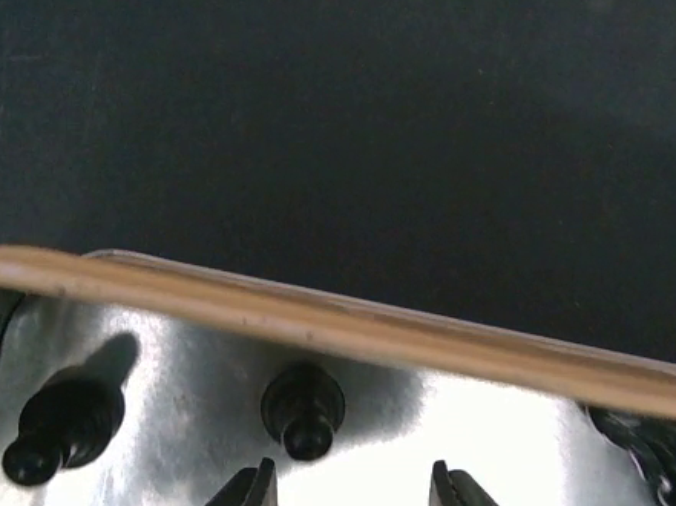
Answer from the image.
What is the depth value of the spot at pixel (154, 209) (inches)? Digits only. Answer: 4.5
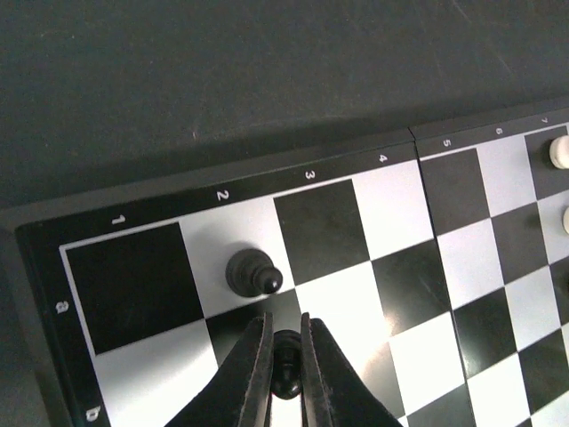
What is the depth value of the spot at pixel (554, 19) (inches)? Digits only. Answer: 7.6
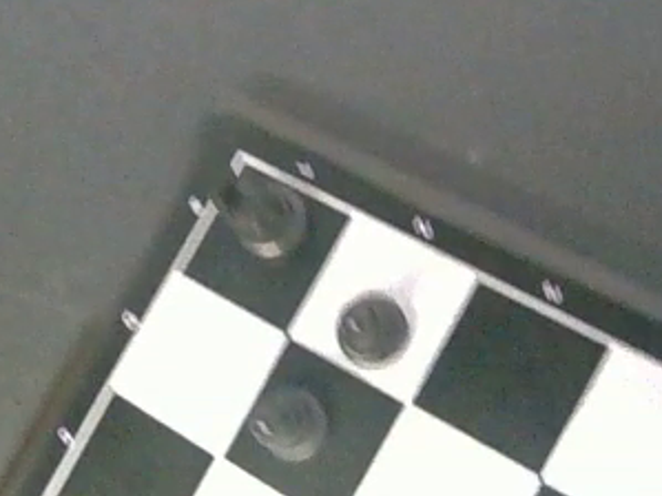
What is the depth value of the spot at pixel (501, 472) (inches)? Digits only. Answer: 7.1
